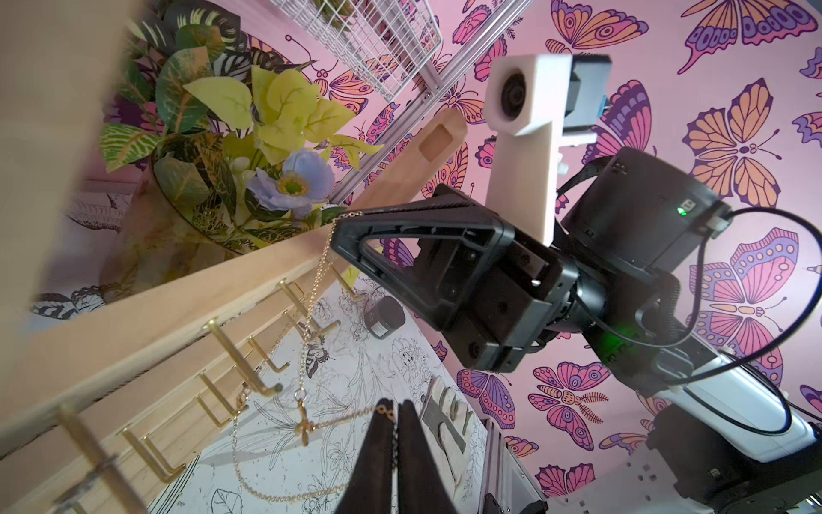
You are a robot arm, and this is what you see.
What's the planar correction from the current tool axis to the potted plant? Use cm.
left by 10.3, up by 5.9
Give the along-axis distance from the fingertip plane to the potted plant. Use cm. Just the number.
17.9
